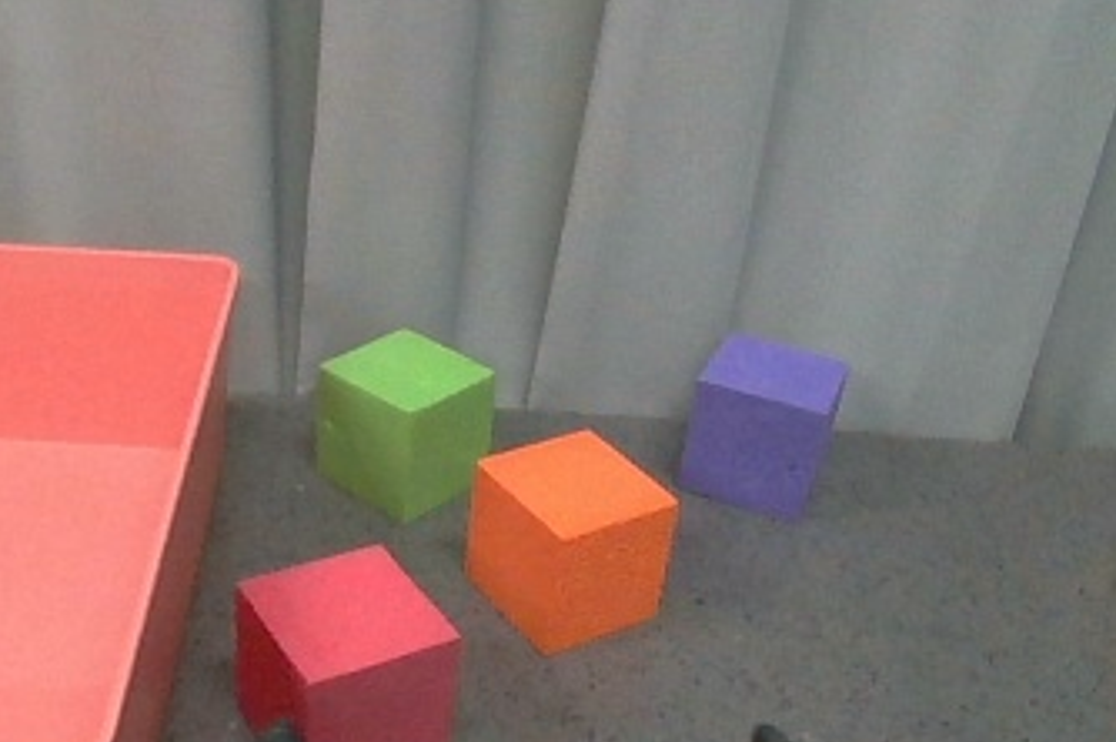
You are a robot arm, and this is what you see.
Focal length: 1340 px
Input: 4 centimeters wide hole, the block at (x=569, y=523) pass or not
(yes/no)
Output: No.
